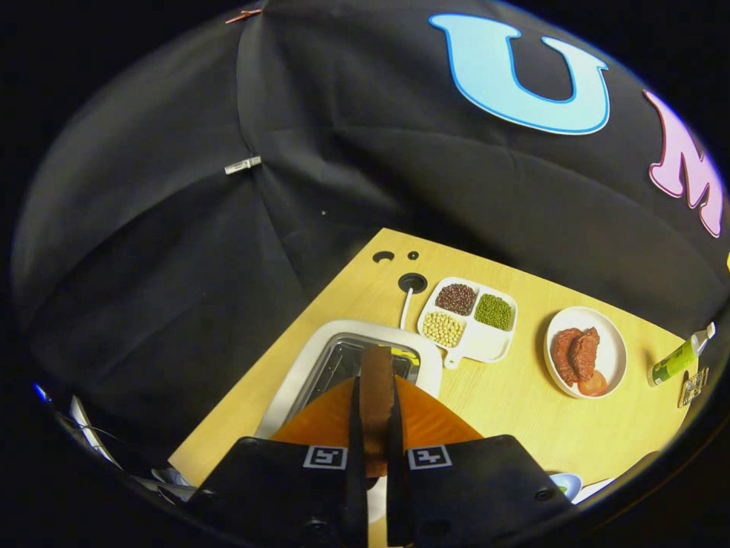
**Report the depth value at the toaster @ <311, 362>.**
19.4 cm

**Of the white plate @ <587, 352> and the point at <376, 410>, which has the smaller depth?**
the point at <376, 410>

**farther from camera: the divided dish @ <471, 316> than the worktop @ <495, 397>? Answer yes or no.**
yes

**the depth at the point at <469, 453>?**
5.8 cm

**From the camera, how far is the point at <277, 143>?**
55.6 cm

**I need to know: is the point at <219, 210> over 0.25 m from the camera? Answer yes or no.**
yes

